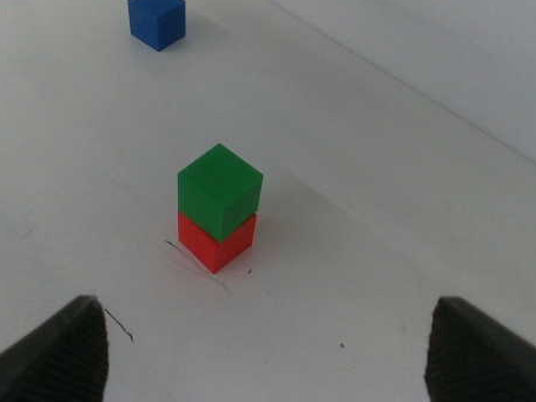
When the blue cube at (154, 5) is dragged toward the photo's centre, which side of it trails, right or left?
left
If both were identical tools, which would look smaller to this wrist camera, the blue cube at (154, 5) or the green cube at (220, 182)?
the blue cube
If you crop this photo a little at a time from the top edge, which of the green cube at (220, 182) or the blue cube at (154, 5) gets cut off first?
the blue cube
